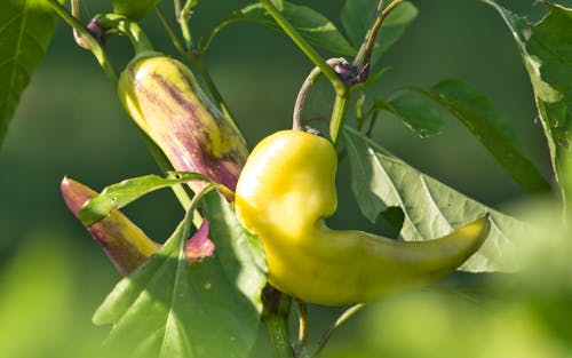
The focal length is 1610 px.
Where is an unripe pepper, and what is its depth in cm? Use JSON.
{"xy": [320, 249], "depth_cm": 54.9}
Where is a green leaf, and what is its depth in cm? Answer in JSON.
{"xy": [424, 203], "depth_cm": 65.9}
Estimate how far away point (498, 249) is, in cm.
61.9
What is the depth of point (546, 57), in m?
0.581
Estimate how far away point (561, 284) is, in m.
0.317
